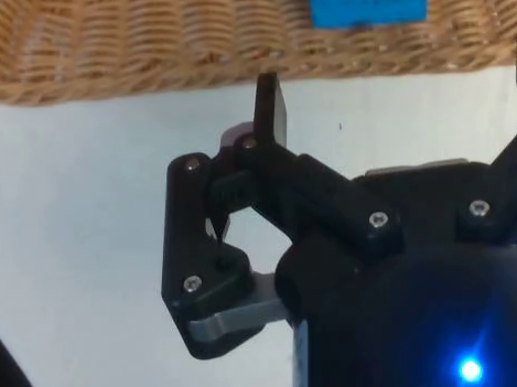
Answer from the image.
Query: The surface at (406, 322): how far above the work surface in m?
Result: 0.260 metres
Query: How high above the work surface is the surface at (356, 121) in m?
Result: 0.000 metres
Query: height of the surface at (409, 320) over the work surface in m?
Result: 0.260 metres
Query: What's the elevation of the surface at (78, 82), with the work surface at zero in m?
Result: 0.057 metres
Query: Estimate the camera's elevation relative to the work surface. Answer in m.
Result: 0.328 metres
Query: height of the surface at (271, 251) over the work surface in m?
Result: 0.000 metres
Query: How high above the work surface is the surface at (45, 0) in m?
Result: 0.015 metres
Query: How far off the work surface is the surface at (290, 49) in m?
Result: 0.054 metres
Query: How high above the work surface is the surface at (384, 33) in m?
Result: 0.046 metres
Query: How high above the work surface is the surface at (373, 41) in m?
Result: 0.050 metres
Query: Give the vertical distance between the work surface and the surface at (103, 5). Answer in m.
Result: 0.019 metres
